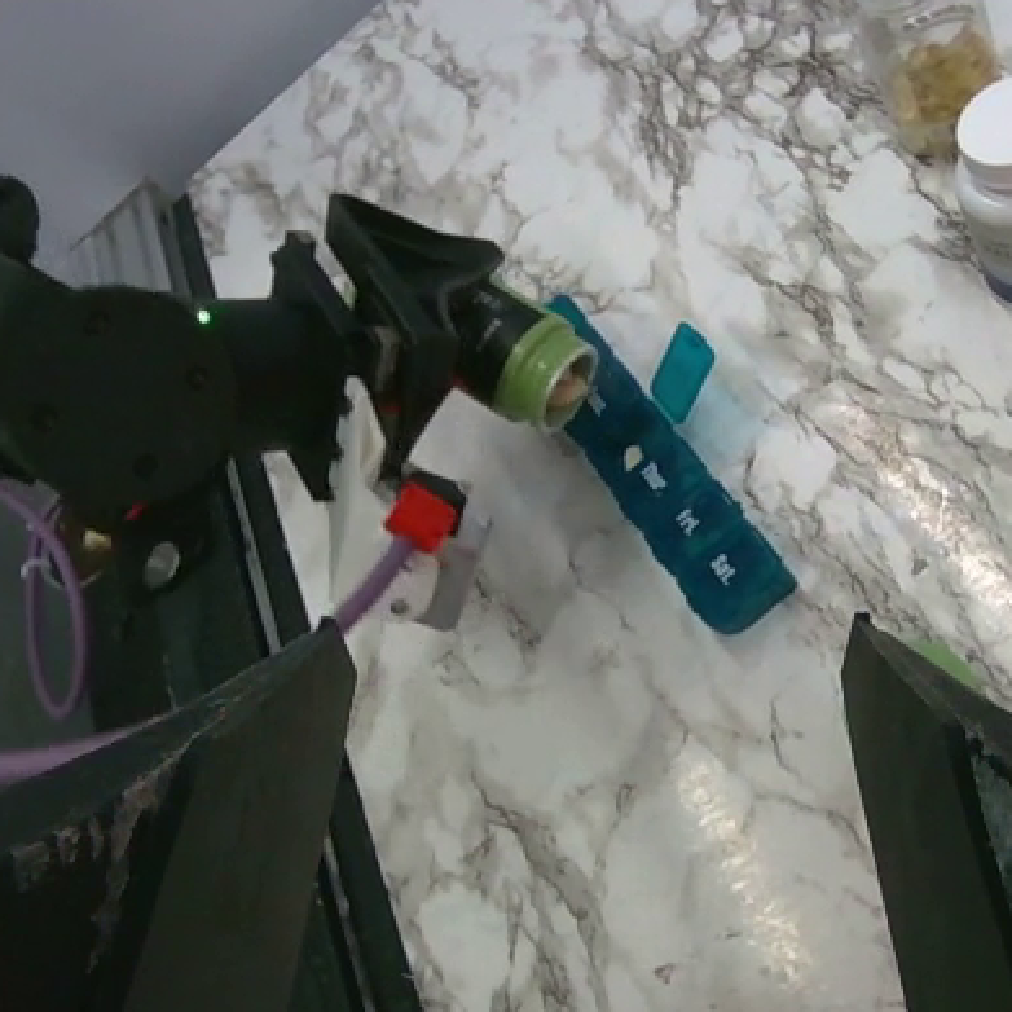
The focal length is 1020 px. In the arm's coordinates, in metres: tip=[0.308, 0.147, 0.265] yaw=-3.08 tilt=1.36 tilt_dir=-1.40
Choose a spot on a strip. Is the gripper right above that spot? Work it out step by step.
Strip: at (679, 490)
Going straight down, the gripper lands at: (942, 867)
Error right in the image ≈ -0.083 m
Error up in the image ≈ 0.155 m
Image right, in the arm's axes = (cos(yaw), sin(yaw)) = (cos(-3.08), sin(-3.08)) = (-0.998, -0.062)
Image up, in the arm's axes = (-sin(yaw), cos(yaw)) = (0.062, -0.998)
Move = error right * image right + error up * image up = -0.083 * (-0.998, -0.062) + 0.155 * (0.062, -0.998) = (0.092, -0.150) m
New position = tip + move = (0.308, 0.147) + (0.092, -0.150) = (0.400, -0.003) m
Distance to move = sqrt(0.092^2 + (-0.150)^2) = 0.176 m
Lined up (within 0.02 m)? 0.176 >= 0.02, so no
